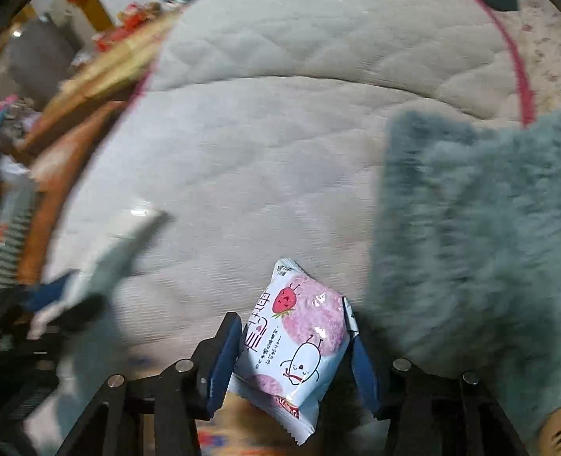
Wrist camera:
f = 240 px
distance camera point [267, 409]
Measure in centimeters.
roughly 8.4 centimeters

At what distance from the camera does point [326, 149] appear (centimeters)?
roughly 18.8 centimeters

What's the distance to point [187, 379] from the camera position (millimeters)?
roughly 66 millimeters

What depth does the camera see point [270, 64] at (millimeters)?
roughly 233 millimeters

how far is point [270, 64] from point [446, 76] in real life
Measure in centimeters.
roughly 19.2 centimeters

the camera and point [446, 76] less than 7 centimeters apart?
nope

